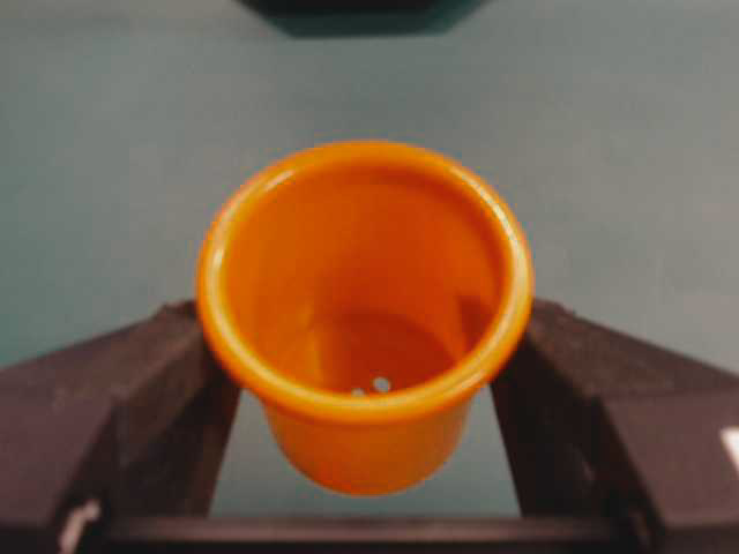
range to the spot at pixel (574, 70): 32.9 cm
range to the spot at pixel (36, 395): 8.4 cm
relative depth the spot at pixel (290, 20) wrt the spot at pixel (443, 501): 14.0 cm
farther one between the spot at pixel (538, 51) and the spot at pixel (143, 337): the spot at pixel (538, 51)
